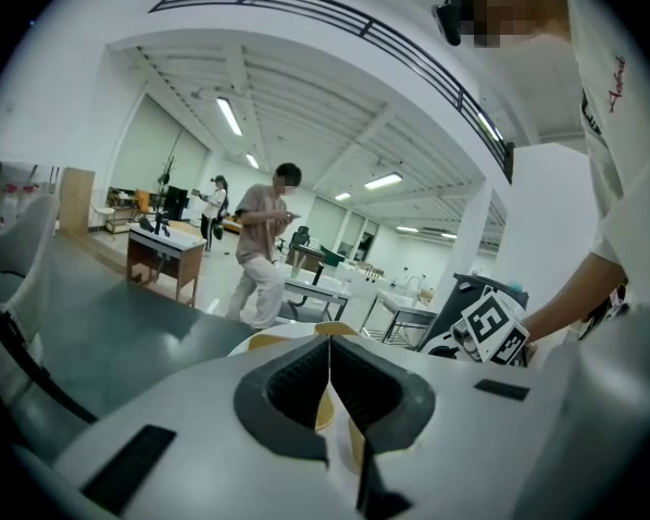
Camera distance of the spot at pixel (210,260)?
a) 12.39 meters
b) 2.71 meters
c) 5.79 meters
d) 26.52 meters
b) 2.71 meters
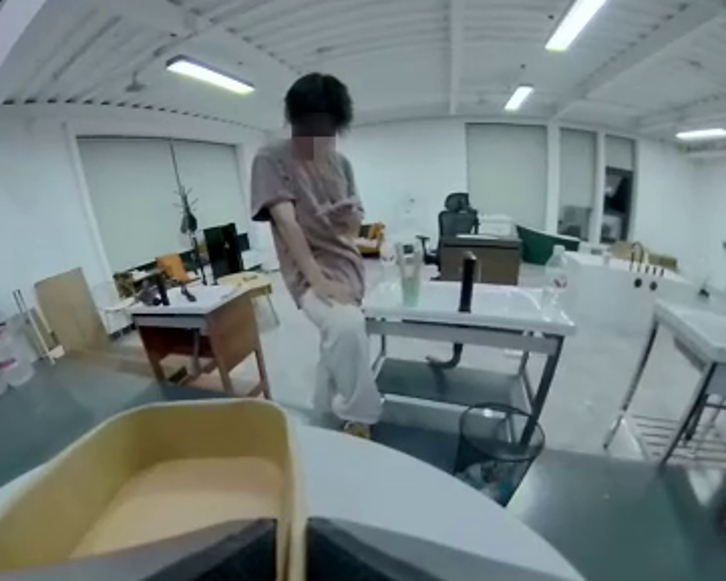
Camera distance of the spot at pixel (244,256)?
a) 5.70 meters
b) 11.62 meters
a) 5.70 meters
